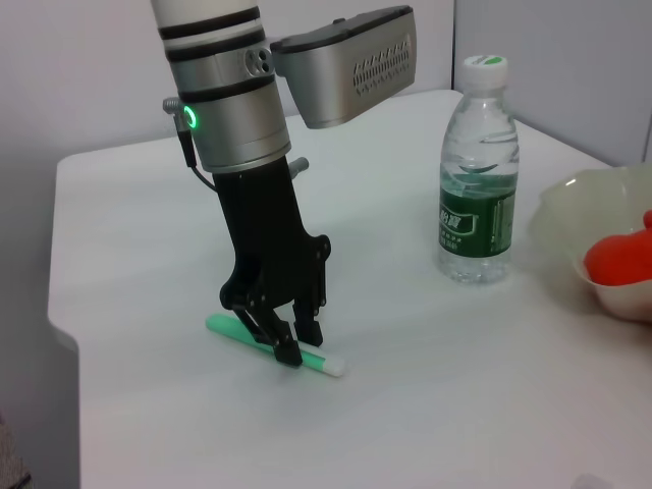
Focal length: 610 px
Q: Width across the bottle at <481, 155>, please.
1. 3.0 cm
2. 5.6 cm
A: 2. 5.6 cm
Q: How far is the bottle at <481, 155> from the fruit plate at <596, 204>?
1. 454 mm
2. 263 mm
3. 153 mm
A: 3. 153 mm
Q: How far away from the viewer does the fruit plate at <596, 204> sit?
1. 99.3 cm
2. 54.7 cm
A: 2. 54.7 cm
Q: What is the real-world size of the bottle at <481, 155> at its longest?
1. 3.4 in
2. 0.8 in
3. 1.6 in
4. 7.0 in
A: 4. 7.0 in
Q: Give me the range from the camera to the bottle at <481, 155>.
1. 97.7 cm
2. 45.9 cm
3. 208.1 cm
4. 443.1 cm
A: 2. 45.9 cm
